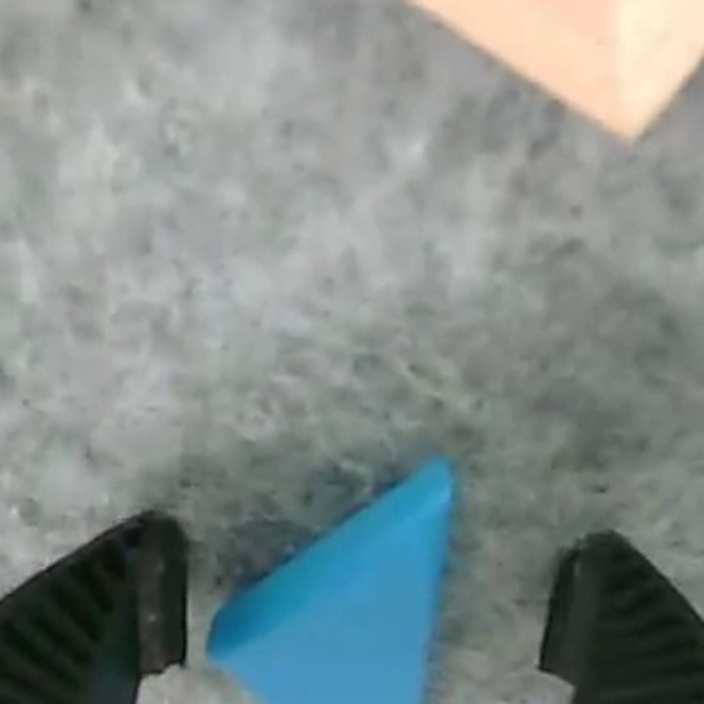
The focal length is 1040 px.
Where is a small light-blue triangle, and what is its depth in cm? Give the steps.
Position in the image: (352, 640)
Edge pixels: (220, 609), (431, 639)
Size in pixels = √((431 − 220)² + (639 − 609)²) = 213 px
True size ≈ 2.6 cm
Depth = focal length × true size / size in pixels = 1040 × 2.6 / 213 = 12.7 cm
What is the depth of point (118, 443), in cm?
11.9
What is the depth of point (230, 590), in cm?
12.9
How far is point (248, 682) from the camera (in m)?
0.128
